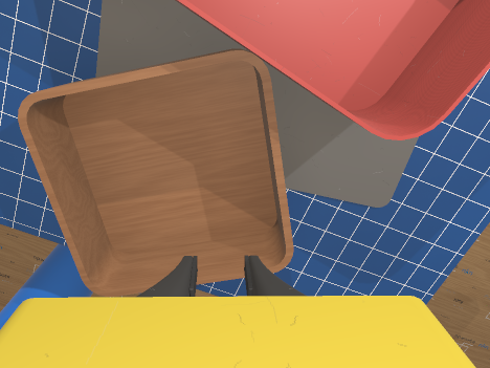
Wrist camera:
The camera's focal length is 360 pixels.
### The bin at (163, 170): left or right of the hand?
left

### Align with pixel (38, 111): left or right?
left

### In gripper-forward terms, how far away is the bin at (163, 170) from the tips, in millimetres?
~157 mm

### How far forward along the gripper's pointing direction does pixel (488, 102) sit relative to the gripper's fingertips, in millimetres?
~155 mm

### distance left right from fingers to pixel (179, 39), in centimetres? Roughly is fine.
left by 3 cm

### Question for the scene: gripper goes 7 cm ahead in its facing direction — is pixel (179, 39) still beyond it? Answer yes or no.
yes

